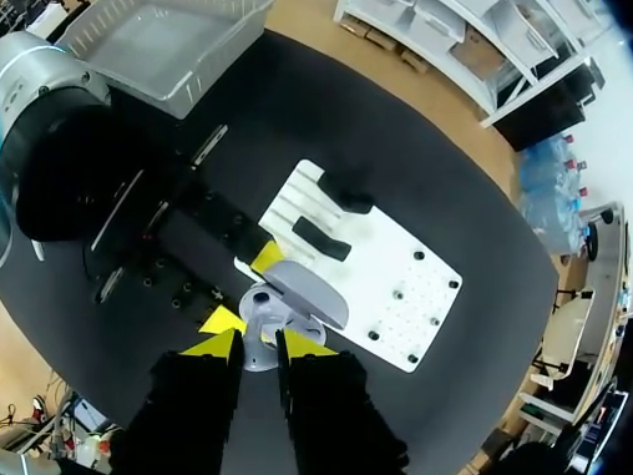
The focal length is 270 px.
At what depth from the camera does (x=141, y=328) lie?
10.44 inches

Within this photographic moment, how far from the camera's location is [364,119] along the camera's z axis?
0.352 metres

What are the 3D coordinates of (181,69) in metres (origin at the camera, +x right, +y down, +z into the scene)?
(-0.194, -0.262, 0.303)

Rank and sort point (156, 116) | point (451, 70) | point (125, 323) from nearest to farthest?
point (125, 323) < point (156, 116) < point (451, 70)

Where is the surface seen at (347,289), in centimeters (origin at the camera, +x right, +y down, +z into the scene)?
(3.9, 6.4, 32.0)

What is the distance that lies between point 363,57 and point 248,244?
1.567 metres

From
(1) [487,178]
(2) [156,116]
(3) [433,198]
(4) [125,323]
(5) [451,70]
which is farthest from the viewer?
(5) [451,70]

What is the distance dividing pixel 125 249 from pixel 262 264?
76mm

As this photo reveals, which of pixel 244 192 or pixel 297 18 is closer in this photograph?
pixel 244 192

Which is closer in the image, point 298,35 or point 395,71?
point 298,35

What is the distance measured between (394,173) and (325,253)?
155 millimetres

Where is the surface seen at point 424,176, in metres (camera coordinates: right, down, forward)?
(0.163, -0.089, 0.364)

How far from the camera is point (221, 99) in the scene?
31.1cm

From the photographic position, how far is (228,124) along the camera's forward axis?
1.019 feet

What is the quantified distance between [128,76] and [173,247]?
0.989 feet

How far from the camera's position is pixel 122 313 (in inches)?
10.24

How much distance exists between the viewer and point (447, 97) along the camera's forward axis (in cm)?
134.7

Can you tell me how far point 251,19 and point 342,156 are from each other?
23.3cm

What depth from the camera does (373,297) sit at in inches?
12.83

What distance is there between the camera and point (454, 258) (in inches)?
14.33

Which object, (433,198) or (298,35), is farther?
(298,35)

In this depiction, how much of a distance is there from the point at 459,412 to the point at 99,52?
94.9 cm

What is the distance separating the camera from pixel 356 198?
0.980 feet
